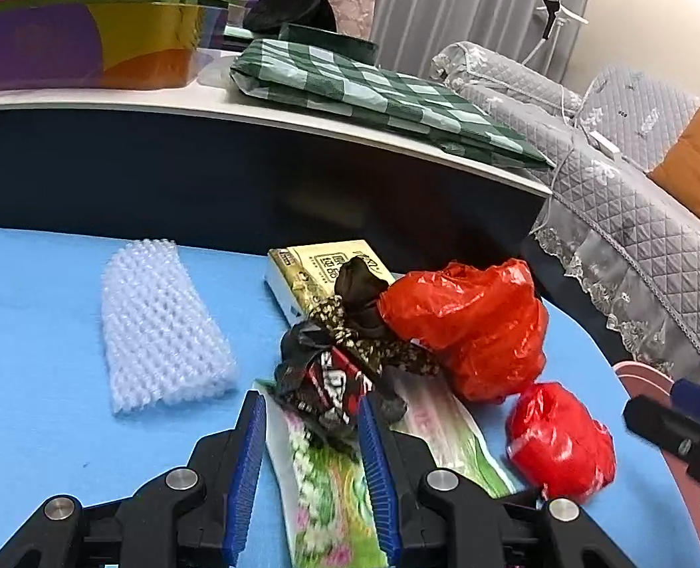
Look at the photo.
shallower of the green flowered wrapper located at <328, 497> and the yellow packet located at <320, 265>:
The green flowered wrapper.
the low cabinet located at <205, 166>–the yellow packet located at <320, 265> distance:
97 millimetres.
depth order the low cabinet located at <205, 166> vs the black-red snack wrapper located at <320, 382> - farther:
The low cabinet.
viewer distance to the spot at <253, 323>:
233 millimetres.
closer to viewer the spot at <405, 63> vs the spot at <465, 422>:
The spot at <465, 422>.
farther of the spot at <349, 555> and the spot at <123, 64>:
The spot at <123, 64>.
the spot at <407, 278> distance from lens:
197 millimetres.
